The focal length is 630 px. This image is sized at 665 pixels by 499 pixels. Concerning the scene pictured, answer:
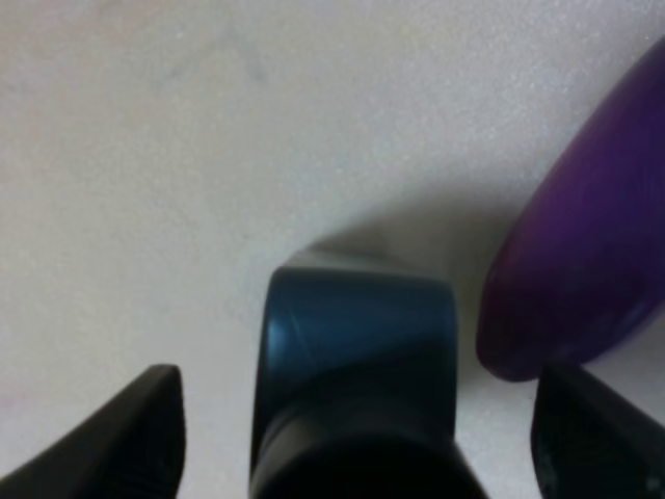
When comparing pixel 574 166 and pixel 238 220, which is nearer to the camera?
pixel 574 166

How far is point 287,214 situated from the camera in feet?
0.62

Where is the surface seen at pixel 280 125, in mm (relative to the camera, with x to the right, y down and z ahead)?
(-15, -36, 188)

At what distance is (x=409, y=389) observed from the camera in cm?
11.0

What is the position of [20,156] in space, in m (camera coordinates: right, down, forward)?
(-0.094, -0.027, 0.193)

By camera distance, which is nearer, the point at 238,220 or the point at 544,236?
the point at 544,236

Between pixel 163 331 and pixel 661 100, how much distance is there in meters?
0.14

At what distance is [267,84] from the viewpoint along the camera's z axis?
186 millimetres

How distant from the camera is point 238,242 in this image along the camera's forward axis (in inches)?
7.43

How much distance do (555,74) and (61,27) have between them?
0.478ft

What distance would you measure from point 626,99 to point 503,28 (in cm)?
5.1

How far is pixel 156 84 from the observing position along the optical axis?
0.19 meters

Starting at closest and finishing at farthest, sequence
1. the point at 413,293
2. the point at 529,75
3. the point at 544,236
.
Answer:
the point at 413,293 < the point at 544,236 < the point at 529,75

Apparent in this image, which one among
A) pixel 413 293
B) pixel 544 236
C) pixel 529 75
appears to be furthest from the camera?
pixel 529 75

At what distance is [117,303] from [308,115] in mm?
79

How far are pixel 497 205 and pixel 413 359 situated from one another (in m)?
0.09

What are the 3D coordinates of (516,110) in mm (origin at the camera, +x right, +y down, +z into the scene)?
(52, -38, 179)

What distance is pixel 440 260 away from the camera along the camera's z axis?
185 millimetres

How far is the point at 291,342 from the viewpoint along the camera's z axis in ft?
0.37

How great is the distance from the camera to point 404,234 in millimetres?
186

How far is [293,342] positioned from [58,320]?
10.7cm

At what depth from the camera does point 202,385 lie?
187 millimetres
